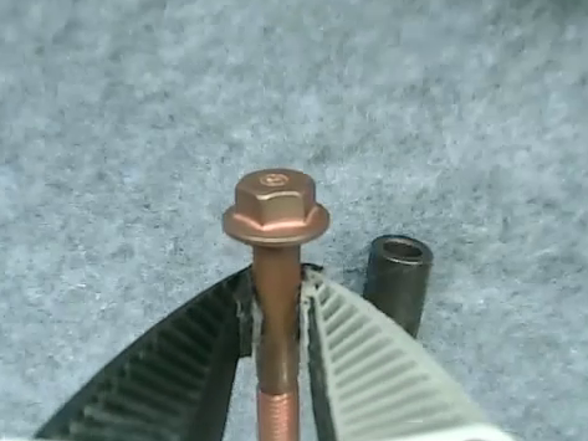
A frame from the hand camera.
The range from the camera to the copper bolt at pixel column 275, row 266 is 11.4 cm.
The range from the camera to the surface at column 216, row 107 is 15.5 cm.
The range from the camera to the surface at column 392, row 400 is 8.8 cm.
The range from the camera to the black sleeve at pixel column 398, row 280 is 15.5 cm.
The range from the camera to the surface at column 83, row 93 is 15.6 cm.
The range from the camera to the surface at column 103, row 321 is 18.4 cm.
